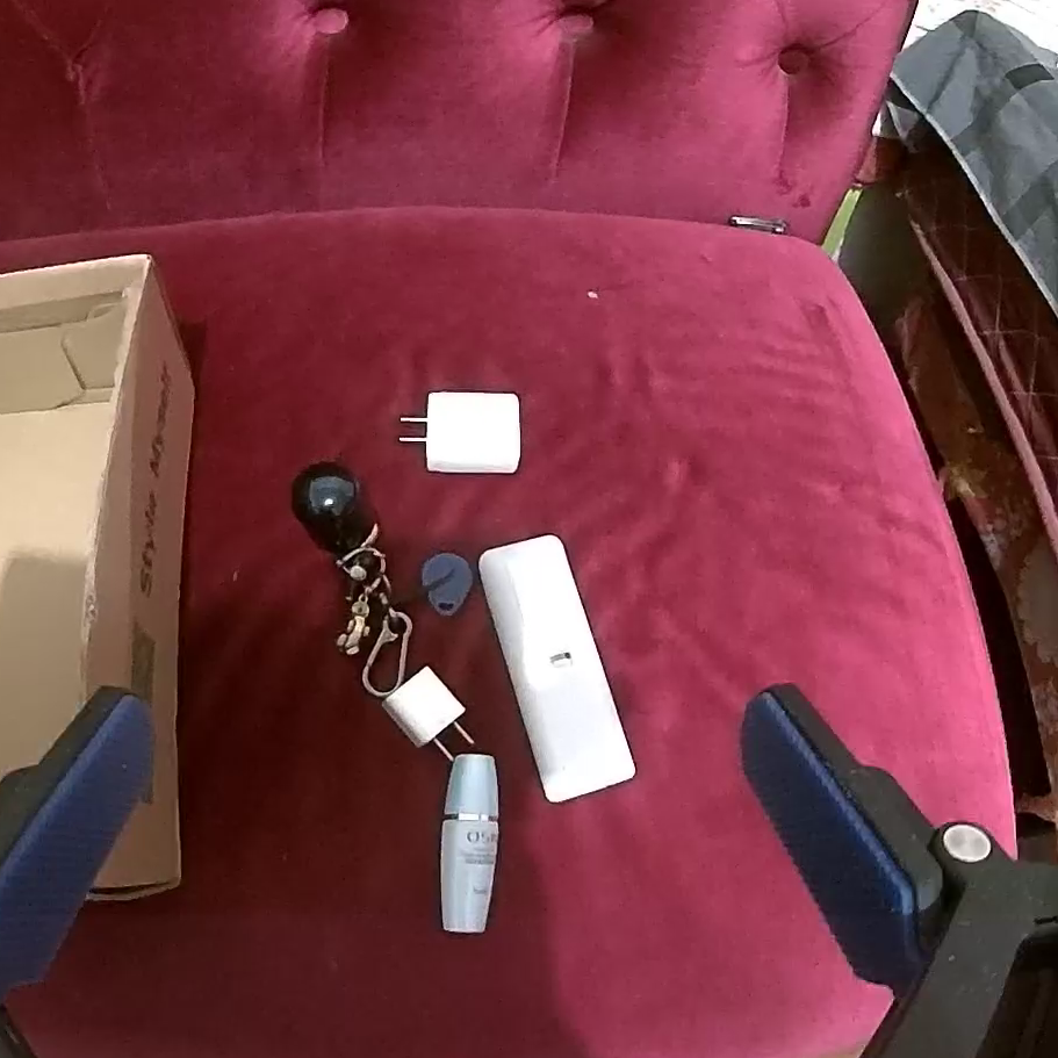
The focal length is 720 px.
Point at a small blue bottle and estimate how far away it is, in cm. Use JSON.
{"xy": [473, 842], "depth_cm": 29.6}
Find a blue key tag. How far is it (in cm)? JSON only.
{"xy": [446, 581], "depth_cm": 37.1}
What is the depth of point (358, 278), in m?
0.48
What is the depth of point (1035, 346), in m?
0.49
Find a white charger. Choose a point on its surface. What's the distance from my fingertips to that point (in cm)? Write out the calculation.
Where the fingertips would meet: at (459, 680), depth ≈ 12.9 cm
White charger: at (473, 433), depth ≈ 38.7 cm
Ahead = object depth − fingertip depth = 38.7 − 12.9 = 25.8 cm
Right of the fingertips ≈ 1.0 cm
Down from the fingertips ≈ -6.3 cm
Straight-line distance = √(ahead² + right² + down²) = √(25.8² + 1.0² + (-6.3)²) = 26.6 cm
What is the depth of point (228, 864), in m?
0.30
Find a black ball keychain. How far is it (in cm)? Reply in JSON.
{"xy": [333, 497], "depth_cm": 35.2}
